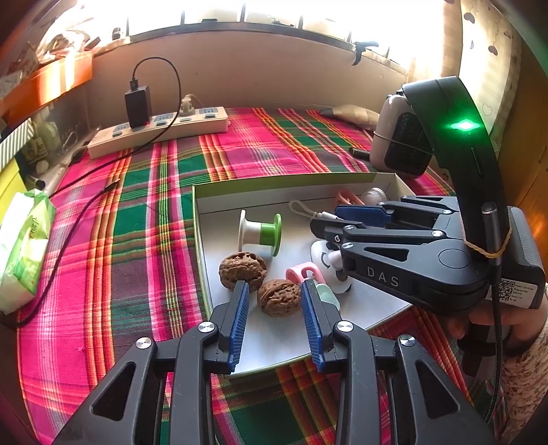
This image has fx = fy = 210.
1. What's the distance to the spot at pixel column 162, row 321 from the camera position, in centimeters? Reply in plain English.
Seen from the camera, the spot at pixel column 162, row 321 lies at a depth of 12.4 centimeters.
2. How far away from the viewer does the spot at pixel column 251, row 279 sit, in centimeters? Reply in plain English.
Measured from the camera, the spot at pixel column 251, row 279 is 13.3 centimeters away.
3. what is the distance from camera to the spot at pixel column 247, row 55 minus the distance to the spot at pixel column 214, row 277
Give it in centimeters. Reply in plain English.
How much farther the spot at pixel column 247, row 55 is than the spot at pixel column 214, row 277 from the camera: 20.3 centimeters.
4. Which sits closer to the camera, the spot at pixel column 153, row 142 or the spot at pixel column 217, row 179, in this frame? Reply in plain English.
In the comparison between the spot at pixel column 153, row 142 and the spot at pixel column 217, row 179, the closer to the camera is the spot at pixel column 217, row 179.
